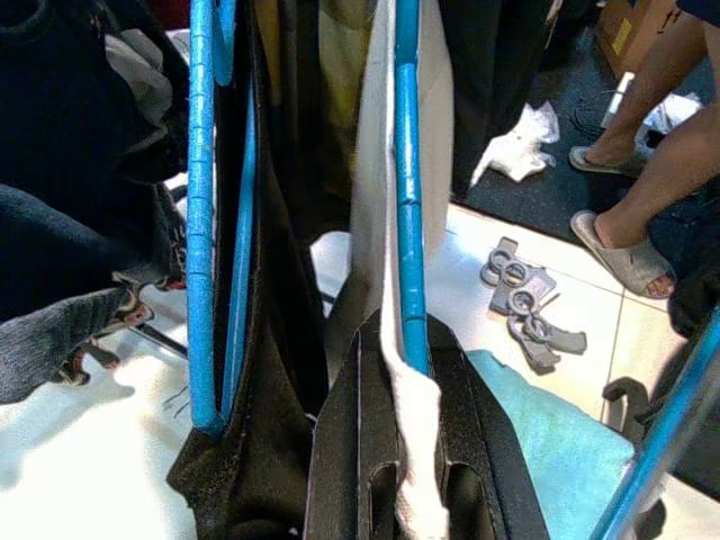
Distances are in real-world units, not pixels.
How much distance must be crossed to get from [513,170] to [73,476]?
117.0 cm

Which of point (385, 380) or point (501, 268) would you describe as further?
point (501, 268)

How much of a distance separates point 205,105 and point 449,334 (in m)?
0.07

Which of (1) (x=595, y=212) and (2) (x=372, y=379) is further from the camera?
(1) (x=595, y=212)

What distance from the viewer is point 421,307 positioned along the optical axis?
0.253ft

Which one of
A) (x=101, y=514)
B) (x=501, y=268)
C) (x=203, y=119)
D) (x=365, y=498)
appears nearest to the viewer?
(x=365, y=498)

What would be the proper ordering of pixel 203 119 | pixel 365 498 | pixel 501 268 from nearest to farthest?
1. pixel 365 498
2. pixel 203 119
3. pixel 501 268

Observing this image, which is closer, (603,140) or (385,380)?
(385,380)

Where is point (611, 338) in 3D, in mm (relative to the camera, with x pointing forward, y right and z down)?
(948, 531, 156)

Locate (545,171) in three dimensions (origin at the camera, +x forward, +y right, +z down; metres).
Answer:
(1.236, 0.508, -0.252)

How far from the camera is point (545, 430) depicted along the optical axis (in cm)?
65.7

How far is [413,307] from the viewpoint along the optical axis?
77mm

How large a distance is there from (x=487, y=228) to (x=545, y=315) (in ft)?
0.85

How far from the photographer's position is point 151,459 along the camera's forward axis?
799mm

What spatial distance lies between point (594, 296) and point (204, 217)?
1068 mm

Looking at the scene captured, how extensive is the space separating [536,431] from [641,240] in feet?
1.92

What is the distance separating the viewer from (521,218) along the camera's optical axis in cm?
113.4

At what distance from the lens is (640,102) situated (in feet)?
3.41

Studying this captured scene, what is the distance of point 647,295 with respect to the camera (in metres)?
0.99

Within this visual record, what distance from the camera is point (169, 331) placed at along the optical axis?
936mm

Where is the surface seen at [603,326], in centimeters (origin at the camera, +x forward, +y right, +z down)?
(96.3, 52.2, 13.4)

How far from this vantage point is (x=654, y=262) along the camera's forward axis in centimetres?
98.9

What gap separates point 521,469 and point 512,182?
4.058 feet
